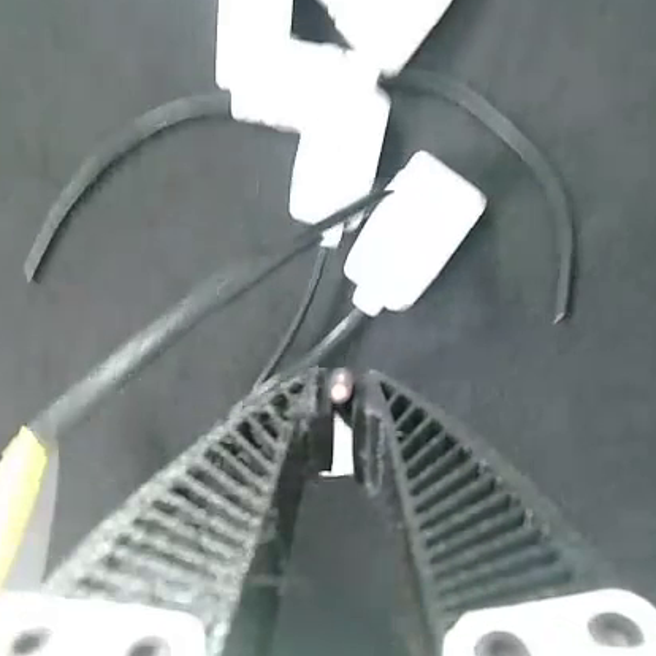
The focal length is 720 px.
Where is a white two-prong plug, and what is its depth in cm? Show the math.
Location: (411, 233)
Endpoints: (371, 214), (444, 267)
Size in the image = √((444 − 371)² + (267 − 214)²) = 90 px
Actual size ≈ 3.3 cm
Distance from the camera = focal length × actual size ÷ size in the image = 720 × 3.3 ÷ 90 = 26.4 cm
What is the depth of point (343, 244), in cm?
28.0
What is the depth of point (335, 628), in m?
0.288
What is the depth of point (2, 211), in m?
0.323
